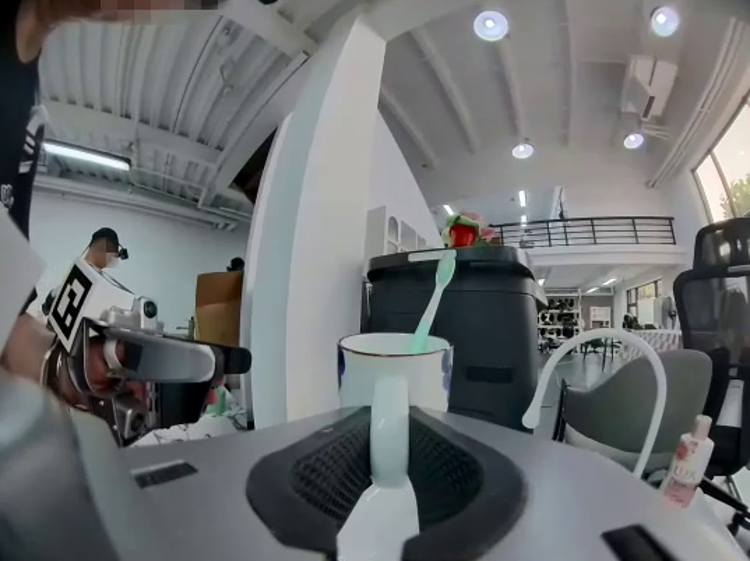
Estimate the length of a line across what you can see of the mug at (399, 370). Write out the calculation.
Actual size ≈ 6.2 cm
Opposite edges: (344, 368), (450, 373)
Size in pixels = sqrt((450 - 344)^2 + (373 - 368)^2) = 106 px
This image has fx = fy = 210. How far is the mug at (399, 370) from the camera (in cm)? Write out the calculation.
Depth = focal length * actual size / size in pixels = 210 * 6.2 / 106 = 12.3 cm
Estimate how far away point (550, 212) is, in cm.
482.3
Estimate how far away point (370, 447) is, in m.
0.094
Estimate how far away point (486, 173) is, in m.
5.019
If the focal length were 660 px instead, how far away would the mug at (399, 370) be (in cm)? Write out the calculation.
Depth = focal length * actual size / size in pixels = 660 * 6.2 / 106 = 38.6 cm
